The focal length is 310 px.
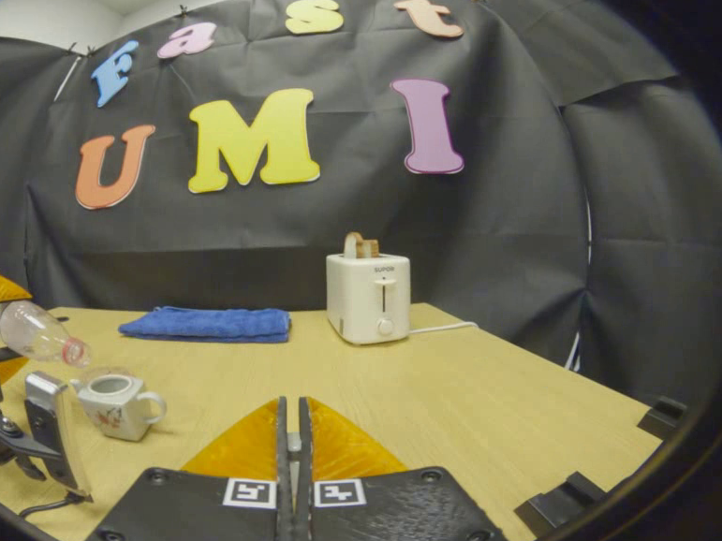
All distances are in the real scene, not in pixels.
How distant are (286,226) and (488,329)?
0.610 m

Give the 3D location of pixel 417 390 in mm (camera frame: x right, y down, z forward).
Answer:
(77, 169, 348)

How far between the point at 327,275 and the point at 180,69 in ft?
3.110

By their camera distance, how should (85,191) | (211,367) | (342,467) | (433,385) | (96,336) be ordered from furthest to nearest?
(85,191) → (96,336) → (211,367) → (433,385) → (342,467)

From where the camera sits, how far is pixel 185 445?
0.199 meters

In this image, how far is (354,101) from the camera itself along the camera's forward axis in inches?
27.19

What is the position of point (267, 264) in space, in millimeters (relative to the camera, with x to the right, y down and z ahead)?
(-230, -17, 715)

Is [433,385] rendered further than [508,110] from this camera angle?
No

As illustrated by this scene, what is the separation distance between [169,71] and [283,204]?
2.491 ft

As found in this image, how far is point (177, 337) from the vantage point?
0.488 meters

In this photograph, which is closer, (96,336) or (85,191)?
(96,336)

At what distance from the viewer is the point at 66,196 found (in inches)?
24.40

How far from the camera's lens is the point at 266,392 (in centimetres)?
33.5

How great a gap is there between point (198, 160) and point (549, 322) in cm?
109.3

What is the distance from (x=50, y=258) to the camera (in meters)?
0.621

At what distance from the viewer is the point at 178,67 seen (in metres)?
0.664

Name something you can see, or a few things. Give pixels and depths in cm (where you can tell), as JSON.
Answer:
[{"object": "bottle", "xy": [26, 331]}, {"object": "teapot", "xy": [113, 404], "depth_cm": 15.7}, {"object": "folded blue towel", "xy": [204, 325], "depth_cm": 51.8}, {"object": "white toaster", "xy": [368, 297], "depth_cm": 50.0}, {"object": "table", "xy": [443, 390], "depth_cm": 34.2}]

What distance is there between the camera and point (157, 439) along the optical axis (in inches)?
7.66
